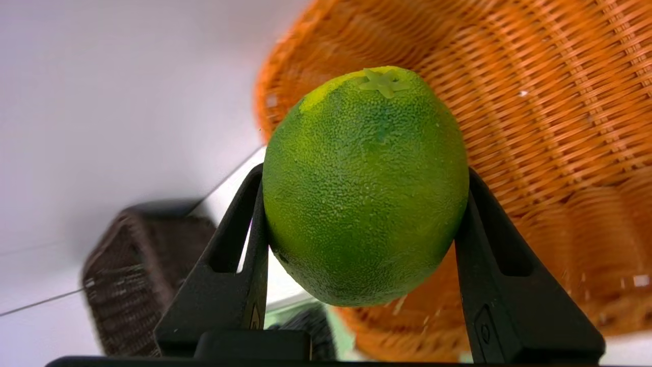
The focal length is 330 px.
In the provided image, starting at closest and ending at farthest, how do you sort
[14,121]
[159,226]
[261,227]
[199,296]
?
[199,296]
[261,227]
[14,121]
[159,226]

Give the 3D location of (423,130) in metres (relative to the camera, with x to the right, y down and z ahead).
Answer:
(0.025, -0.014, 0.085)

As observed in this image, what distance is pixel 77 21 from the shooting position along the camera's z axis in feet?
0.497

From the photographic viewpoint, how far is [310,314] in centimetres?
31.9

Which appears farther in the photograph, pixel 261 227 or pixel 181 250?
pixel 181 250

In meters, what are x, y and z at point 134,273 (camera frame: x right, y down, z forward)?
(-0.329, 0.150, 0.557)

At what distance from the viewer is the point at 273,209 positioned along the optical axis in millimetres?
97

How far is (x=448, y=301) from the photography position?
0.597 ft

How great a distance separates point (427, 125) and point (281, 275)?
0.318 metres

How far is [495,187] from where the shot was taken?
0.211 metres

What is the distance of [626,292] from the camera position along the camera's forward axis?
0.128 meters

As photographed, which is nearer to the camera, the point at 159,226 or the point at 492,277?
the point at 492,277

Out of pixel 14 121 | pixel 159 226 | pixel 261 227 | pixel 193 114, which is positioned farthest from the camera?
pixel 159 226

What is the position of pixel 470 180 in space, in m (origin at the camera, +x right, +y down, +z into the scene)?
(0.048, -0.002, 0.112)

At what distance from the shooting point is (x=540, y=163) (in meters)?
0.194

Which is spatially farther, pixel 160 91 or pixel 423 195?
pixel 160 91

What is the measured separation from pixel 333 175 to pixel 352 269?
0.027 meters

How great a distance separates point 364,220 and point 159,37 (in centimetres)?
16.2

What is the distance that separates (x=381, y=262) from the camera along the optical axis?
8.9 centimetres

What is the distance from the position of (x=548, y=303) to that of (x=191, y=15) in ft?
0.633

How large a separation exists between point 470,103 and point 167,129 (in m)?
0.225

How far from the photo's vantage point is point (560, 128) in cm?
18.8

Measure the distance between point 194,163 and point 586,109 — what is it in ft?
1.060
